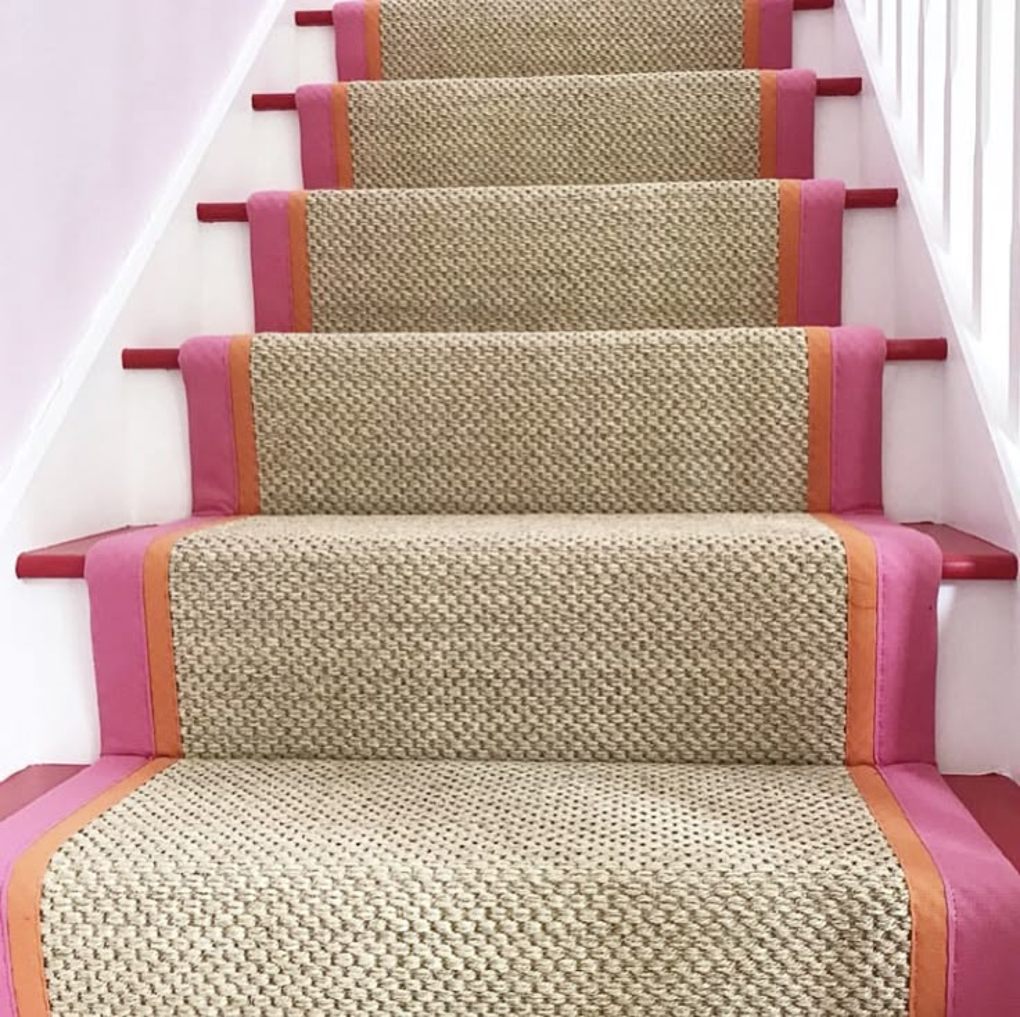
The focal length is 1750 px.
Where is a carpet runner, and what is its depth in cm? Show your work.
Location: (548, 259)
Edge pixels: (252, 263), (839, 251)
Span in pixels = sqrt((839 - 252)**2 + (263 - 251)**2) = 587 px
True span ~ 68.0 cm
Depth = focal length * true span / span in pixels = 1750 * 68.0 / 587 = 202.7 cm
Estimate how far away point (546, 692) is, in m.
1.596
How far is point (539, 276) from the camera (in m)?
2.028
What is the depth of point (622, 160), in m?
2.260
